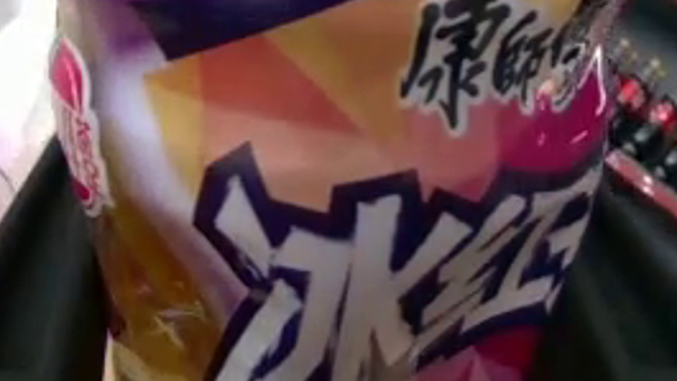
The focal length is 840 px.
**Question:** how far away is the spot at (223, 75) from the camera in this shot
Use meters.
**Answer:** 0.067 m

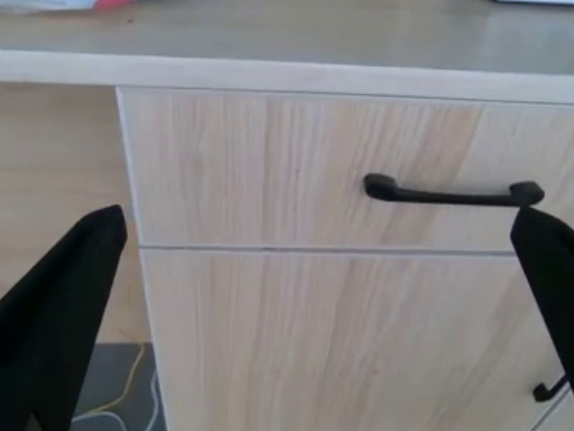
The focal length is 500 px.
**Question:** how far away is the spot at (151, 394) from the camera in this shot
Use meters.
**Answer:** 1.148 m

